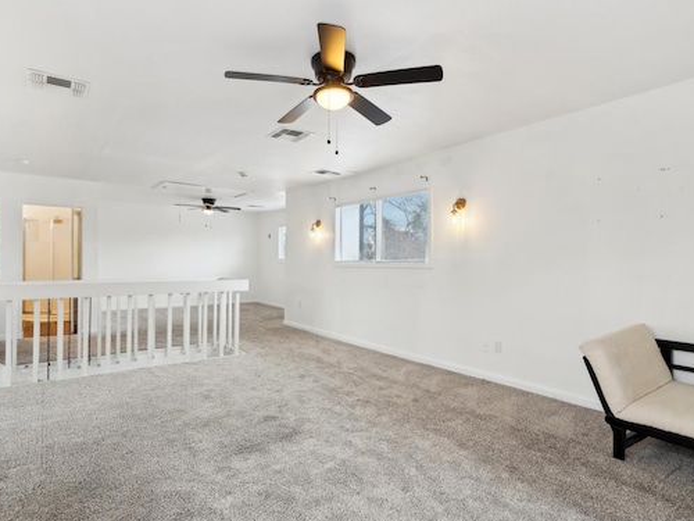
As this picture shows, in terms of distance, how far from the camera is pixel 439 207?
4.83 meters

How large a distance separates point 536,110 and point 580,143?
489 millimetres

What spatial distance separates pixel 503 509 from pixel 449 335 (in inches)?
105

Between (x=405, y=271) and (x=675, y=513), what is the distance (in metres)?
3.41

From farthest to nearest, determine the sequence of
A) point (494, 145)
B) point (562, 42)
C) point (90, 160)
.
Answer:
1. point (90, 160)
2. point (494, 145)
3. point (562, 42)

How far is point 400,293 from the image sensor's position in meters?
5.31

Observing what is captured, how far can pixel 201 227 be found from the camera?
10.3 metres

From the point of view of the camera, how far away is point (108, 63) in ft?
8.50

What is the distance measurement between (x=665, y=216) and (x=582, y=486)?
6.97 feet

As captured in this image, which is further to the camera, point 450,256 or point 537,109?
point 450,256

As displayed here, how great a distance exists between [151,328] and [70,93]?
2.66 meters

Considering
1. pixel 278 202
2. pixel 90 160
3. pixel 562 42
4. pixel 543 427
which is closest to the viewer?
pixel 562 42

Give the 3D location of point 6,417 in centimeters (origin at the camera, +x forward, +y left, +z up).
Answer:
(295, 262, -120)

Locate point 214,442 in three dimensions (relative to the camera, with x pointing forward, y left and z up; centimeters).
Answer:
(271, 91, -123)

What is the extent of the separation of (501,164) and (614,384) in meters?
2.34

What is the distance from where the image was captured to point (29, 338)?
6.30m

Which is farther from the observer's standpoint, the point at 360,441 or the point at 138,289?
the point at 138,289

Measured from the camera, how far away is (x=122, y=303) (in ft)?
30.5

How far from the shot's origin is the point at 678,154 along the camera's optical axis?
313cm

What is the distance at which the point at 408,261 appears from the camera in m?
5.26

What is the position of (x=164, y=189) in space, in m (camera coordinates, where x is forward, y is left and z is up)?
(7.48, 3.53, 1.37)

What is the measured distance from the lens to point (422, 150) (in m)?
4.78
